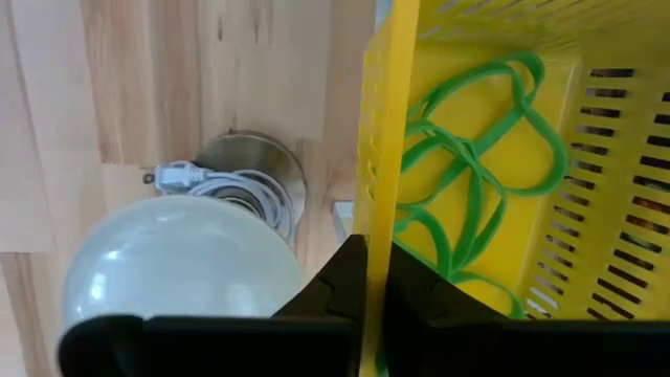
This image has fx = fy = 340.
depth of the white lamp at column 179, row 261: 0.125m.
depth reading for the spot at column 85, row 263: 0.124m.
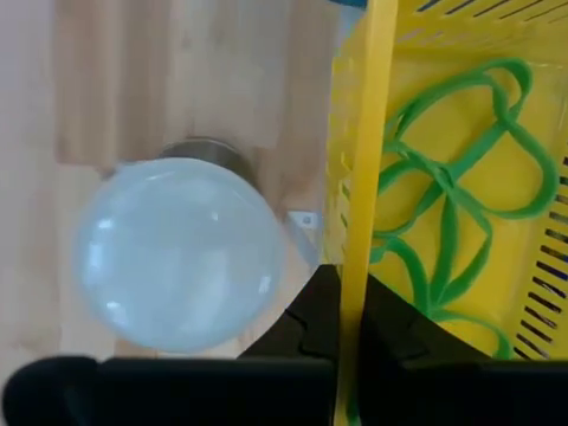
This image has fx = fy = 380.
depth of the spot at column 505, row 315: 0.238m.
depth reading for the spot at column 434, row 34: 0.167m.
